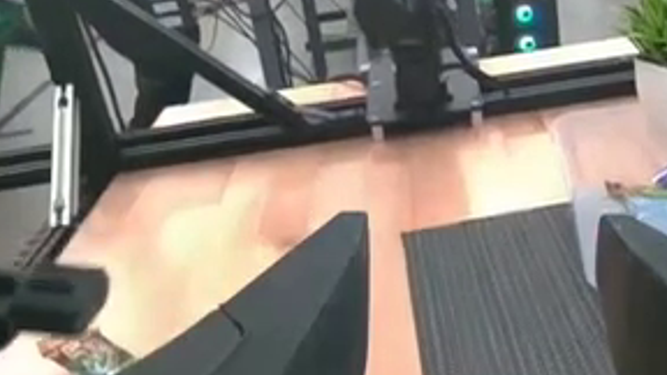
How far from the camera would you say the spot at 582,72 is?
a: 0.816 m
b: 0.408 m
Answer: a
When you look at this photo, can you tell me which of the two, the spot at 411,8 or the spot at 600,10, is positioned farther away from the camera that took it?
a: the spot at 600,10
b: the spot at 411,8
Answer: a
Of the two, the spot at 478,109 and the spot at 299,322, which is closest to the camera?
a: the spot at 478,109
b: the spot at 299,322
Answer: b
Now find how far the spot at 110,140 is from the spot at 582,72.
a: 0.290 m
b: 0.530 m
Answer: b
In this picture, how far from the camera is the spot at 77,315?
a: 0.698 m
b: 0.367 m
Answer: b
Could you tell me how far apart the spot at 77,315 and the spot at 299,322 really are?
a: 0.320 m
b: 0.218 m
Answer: a
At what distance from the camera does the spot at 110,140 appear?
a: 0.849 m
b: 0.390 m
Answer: a
